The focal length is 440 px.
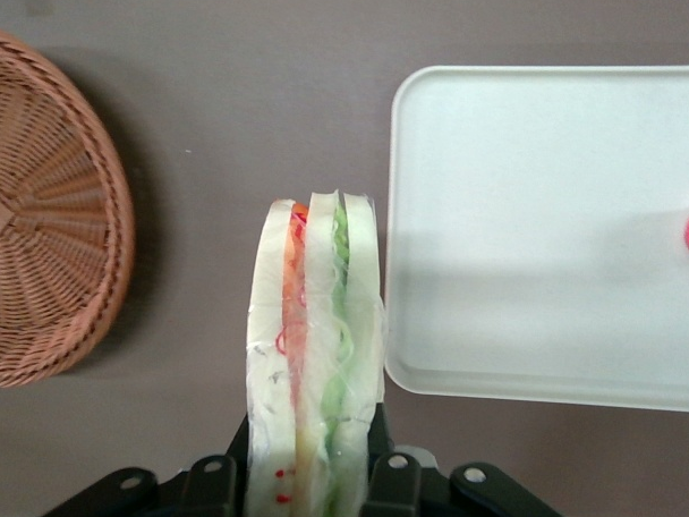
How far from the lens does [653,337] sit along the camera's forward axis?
351 mm

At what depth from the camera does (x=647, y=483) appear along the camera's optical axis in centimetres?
37.4

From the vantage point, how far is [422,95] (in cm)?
33.9

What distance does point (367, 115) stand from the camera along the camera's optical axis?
0.35 meters

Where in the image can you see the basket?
[48,212]

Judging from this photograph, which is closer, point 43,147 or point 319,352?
point 319,352

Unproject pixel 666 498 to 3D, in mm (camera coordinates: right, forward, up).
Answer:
(277, 374, -206)

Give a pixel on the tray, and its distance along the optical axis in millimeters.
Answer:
(546,234), 346 millimeters

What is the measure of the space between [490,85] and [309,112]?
140 mm

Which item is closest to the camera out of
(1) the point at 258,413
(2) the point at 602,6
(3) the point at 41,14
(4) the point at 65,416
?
(1) the point at 258,413

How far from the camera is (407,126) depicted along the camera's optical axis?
34.3cm

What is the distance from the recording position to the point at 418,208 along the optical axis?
35.4 cm

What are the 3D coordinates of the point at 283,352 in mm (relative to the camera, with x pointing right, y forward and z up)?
(-17, 125, -27)

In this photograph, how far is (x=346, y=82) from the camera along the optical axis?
34.7cm

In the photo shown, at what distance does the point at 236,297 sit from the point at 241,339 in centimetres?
3.9

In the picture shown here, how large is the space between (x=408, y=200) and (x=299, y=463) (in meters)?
0.27

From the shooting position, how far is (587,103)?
0.33 meters

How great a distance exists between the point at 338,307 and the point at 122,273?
263 mm

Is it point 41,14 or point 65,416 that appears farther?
point 65,416

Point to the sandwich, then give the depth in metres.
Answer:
(315, 370), 0.123 metres
